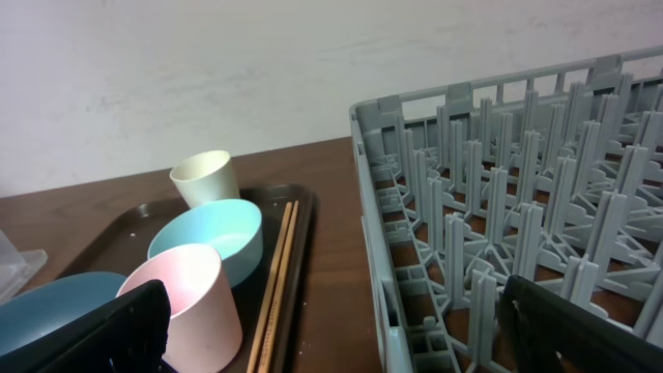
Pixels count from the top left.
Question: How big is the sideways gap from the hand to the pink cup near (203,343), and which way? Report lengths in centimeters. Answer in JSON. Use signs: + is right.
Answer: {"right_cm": -8.6}

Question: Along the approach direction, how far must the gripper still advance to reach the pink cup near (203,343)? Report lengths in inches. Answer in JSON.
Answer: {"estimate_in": 3.6}

